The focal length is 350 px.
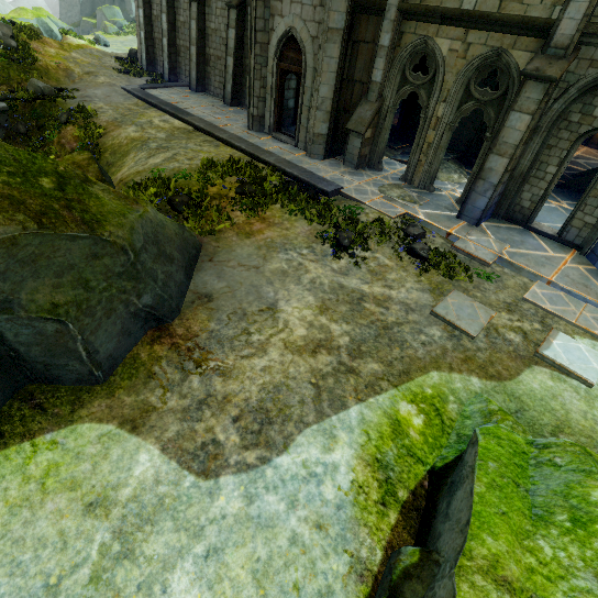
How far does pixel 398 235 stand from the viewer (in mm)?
9900

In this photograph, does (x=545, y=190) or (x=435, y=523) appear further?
(x=545, y=190)

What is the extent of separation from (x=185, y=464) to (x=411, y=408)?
12.5 ft

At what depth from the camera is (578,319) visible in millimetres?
8049

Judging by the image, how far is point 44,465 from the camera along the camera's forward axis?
4.78 metres

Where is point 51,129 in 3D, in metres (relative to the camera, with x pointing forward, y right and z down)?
(14.76, -10.81, -7.41)

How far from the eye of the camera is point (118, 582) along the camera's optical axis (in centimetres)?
400

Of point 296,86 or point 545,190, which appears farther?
point 296,86

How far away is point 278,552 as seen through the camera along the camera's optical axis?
14.5 ft

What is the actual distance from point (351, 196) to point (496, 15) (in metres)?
5.66

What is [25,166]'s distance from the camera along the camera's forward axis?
231 inches

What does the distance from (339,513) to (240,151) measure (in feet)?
42.5

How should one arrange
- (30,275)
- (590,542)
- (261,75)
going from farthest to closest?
(261,75) > (30,275) > (590,542)

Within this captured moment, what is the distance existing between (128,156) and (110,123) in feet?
10.8

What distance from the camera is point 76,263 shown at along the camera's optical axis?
5527mm

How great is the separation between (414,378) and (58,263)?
6.40m

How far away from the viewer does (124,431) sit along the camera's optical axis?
527cm

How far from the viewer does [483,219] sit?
10.7 meters

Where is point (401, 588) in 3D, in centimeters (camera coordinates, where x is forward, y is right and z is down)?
(414, 116, 329)

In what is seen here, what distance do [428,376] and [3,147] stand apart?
28.2 feet

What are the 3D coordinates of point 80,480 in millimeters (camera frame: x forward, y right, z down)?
(4706, -2939, 2439)

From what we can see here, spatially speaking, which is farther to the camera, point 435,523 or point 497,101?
point 497,101

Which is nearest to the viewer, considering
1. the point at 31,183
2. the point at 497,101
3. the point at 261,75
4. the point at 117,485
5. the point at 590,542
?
the point at 590,542
